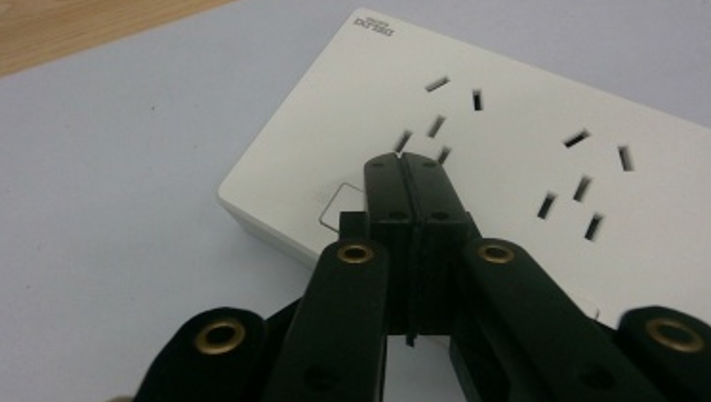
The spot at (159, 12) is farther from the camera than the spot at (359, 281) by 16.3 cm.
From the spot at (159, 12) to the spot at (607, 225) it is 24.1 cm.
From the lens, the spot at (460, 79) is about 13.2 cm away.
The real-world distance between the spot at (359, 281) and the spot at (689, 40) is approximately 16.8 cm.
